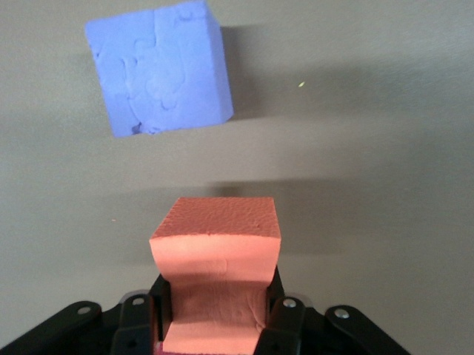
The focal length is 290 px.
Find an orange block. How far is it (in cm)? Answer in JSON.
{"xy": [215, 244], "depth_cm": 12.9}
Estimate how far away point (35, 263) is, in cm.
26.3
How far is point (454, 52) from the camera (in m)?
0.18
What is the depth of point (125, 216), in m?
0.24
